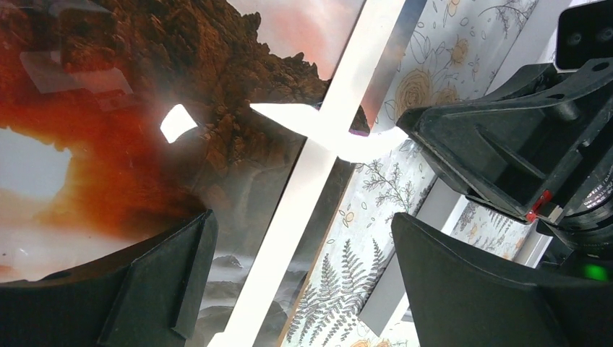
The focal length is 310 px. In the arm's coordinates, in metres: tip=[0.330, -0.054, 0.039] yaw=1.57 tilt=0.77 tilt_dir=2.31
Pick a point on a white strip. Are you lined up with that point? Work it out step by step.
White strip: pixel (377, 18)
Going straight down, the gripper lands at: (274, 195)
Offset right in the picture ≈ 0.066 m
Offset up in the picture ≈ 0.091 m
Picture right, in the arm's axes = (cos(yaw), sin(yaw)) = (cos(1.57), sin(1.57)) = (0.001, 1.000)
Picture up, in the arm's axes = (-sin(yaw), cos(yaw)) = (-1.000, 0.001)
Move = offset right · picture right + offset up · picture up = 0.066 · (0.001, 1.000) + 0.091 · (-1.000, 0.001) = (-0.091, 0.066) m
Target = tip + move = (0.330, -0.054) + (-0.091, 0.066) = (0.239, 0.012) m
Distance to move = √((-0.091)² + 0.066²) = 0.112 m
Lined up (within 0.02 m)? 0.112 ≥ 0.02, so no
